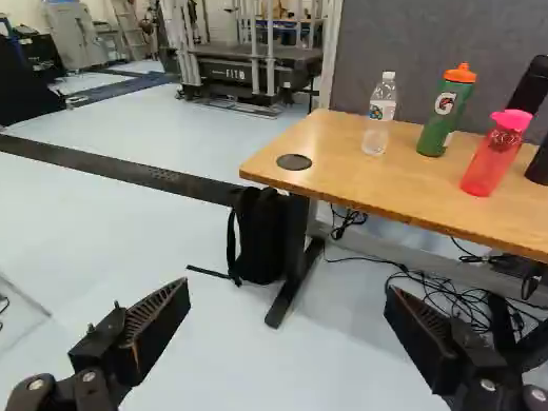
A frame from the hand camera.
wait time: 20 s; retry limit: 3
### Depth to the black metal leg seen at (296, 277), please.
108.2 centimetres

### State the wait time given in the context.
The wait time is 20 s.

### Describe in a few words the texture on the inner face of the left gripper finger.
Parallel ridges

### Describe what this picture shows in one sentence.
A wooden-topped table with several bottles on it stands in a workshop-like room, with a black bag by its leg and two dark gripper fingers in the foreground.

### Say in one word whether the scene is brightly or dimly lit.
Brightly

